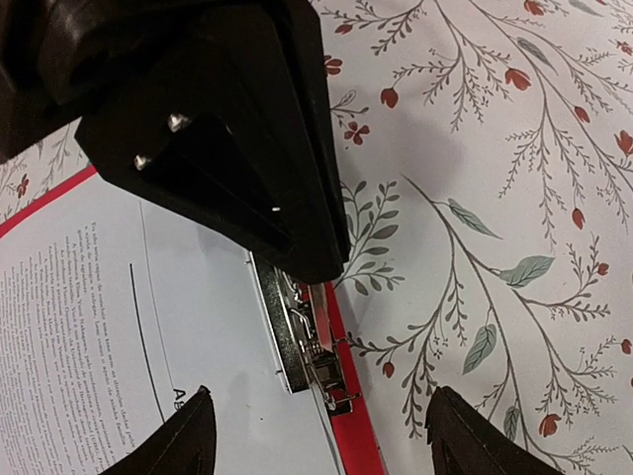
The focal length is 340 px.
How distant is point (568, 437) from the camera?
0.11 meters

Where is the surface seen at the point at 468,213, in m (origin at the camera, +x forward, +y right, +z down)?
(0.138, 0.066, -0.010)

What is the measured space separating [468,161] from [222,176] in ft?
0.36

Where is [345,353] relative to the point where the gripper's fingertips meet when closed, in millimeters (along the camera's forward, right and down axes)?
(40, 10, -4)

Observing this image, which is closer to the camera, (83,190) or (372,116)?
(372,116)

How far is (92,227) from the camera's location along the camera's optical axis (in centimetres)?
16.8

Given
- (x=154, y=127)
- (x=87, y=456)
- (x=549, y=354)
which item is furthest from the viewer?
(x=87, y=456)

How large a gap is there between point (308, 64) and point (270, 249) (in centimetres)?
5.3

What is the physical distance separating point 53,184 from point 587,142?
334mm

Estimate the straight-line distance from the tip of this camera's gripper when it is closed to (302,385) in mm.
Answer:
38

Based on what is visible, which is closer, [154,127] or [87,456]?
[154,127]

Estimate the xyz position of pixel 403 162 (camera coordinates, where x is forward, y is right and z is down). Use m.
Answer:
(0.148, 0.039, -0.033)

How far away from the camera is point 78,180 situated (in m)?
0.18

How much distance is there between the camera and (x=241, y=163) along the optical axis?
106mm

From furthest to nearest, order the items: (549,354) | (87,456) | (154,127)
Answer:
1. (87,456)
2. (549,354)
3. (154,127)

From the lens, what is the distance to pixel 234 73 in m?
0.06

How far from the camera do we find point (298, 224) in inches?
3.48

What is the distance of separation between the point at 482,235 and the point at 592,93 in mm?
119

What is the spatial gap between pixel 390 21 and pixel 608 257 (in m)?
0.17

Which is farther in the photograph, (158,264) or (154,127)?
(158,264)

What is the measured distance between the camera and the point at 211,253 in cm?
15.1

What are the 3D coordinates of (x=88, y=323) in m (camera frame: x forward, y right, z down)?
(0.156, -0.129, 0.049)

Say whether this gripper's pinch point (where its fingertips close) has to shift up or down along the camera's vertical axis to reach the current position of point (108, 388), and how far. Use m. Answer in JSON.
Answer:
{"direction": "down", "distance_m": 0.030}

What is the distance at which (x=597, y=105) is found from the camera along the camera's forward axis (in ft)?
0.45

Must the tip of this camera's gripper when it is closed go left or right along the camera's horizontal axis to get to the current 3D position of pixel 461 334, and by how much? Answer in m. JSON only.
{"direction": "right", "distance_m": 0.058}

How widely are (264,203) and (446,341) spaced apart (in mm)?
92

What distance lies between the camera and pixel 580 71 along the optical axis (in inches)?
5.56
